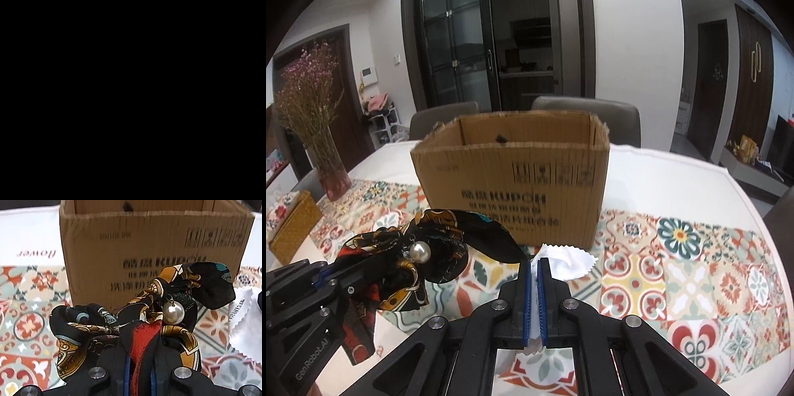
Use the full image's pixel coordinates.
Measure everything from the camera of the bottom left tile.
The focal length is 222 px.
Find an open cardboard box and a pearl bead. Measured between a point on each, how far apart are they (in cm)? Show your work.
Open cardboard box: pixel (152, 239), depth ≈ 23.6 cm
Pearl bead: pixel (174, 313), depth ≈ 14.1 cm
Offset in the image plane ≈ 6.4 cm
Depth offset = 23.6 - 14.1 = 9.5 cm
Total distance = sqrt(offset in the image plane^2 + depth offset^2) = sqrt(6.4^2 + 9.5^2) = 11.5 cm
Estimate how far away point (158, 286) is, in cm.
14.7
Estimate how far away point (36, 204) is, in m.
0.635
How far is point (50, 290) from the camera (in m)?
0.343
